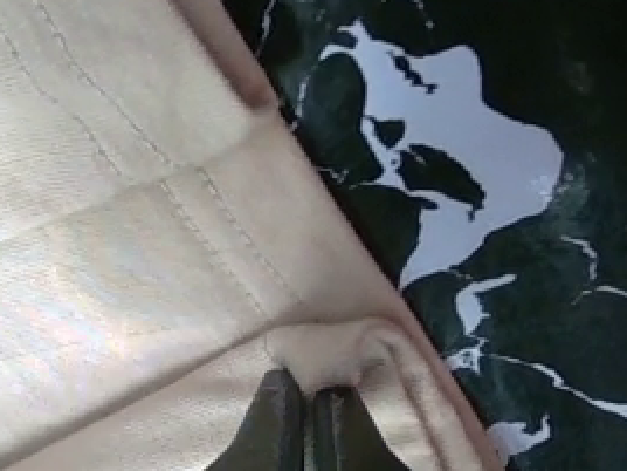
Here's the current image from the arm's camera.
Give me the range from the camera to the point at (272,181). [centimeters]
Answer:
13.7 centimeters
i need the depth for the point at (71,223)
[centimeters]
Answer:
14.3 centimeters
How far away does the point at (536,268) sit from the point where this was shot, in centimeters?
Answer:
14.3 centimeters
Work out how far the point at (272,181) is from the point at (171,195). [centimeters]
Answer:
1.5 centimeters
